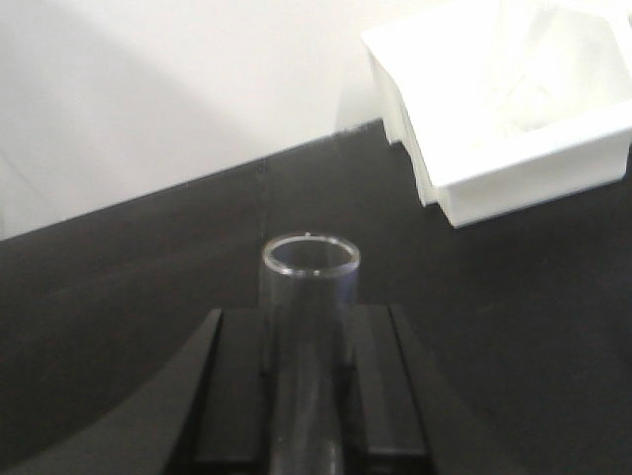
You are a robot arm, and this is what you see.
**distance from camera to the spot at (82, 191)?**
I'd say 64.2cm.

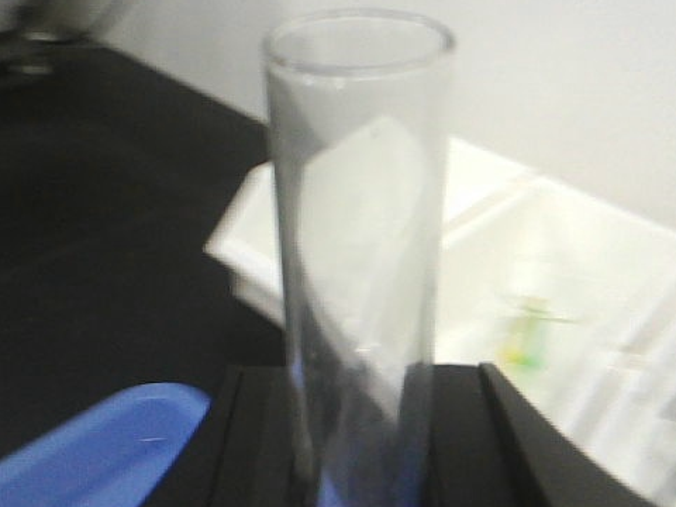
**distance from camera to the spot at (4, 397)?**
I'd say 49.8cm.

